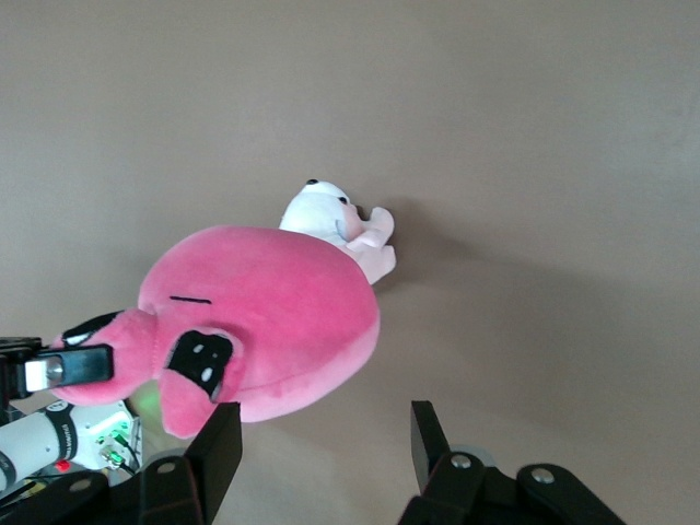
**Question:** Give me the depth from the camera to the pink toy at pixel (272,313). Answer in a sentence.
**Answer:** The pink toy at pixel (272,313) is at a depth of 26.2 centimeters.

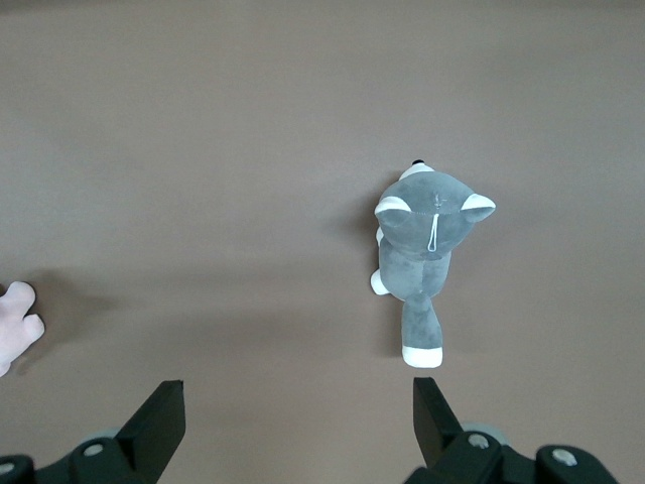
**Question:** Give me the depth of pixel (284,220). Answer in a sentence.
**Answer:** Pixel (284,220) is at a depth of 60.6 centimeters.

